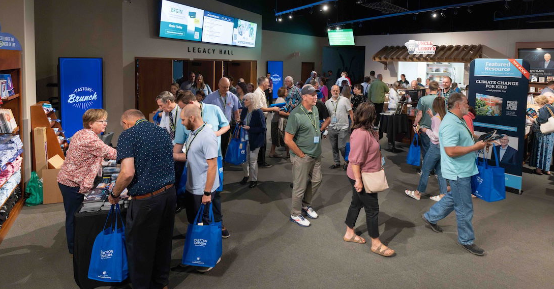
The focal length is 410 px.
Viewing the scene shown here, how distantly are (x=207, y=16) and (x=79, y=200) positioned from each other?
835cm

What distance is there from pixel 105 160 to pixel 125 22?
16.0ft

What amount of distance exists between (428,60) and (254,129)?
11663mm

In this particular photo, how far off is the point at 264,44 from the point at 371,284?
1346 centimetres

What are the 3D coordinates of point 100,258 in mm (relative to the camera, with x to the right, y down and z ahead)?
(-1296, 836, 2988)

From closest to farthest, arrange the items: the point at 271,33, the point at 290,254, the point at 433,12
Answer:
the point at 290,254 < the point at 433,12 < the point at 271,33

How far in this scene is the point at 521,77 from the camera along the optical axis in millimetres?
5735

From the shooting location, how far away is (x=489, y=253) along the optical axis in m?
4.16

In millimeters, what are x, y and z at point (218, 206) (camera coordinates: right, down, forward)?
(-582, 611, 4036)

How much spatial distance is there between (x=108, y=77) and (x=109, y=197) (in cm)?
596

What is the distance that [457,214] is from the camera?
13.6 feet

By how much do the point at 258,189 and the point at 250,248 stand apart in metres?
1.96

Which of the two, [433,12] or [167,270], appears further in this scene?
[433,12]

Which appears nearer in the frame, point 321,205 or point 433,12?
point 321,205

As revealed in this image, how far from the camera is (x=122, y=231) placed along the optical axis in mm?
3112

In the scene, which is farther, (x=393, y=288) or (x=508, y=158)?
(x=508, y=158)

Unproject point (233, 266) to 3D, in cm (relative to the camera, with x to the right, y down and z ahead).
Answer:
(-40, 112, 375)

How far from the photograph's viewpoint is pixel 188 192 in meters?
3.63

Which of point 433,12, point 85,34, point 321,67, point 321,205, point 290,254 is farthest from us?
point 321,67

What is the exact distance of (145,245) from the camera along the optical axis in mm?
2987

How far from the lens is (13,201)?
489cm

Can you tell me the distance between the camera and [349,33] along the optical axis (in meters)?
17.1

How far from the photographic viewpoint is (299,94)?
24.0 feet
